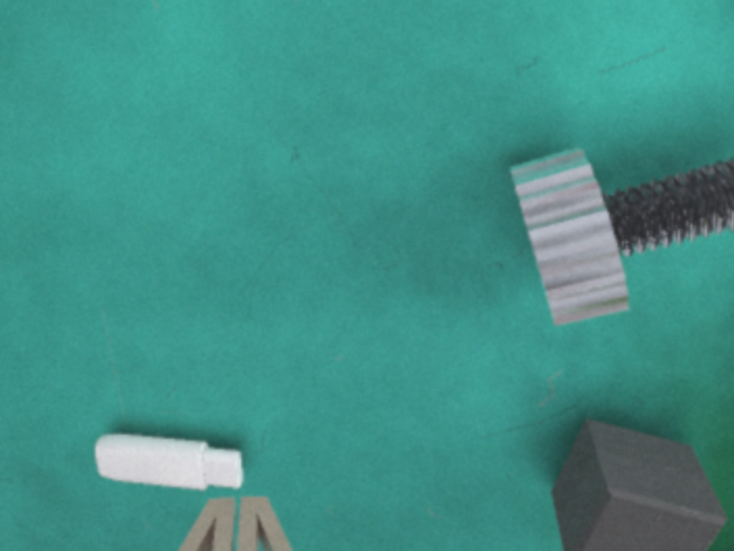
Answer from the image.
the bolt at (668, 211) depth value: 148 mm.
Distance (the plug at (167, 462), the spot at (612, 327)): 143 mm.
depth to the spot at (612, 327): 189 mm.
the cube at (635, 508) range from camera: 178 mm.
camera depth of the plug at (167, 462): 216 mm.
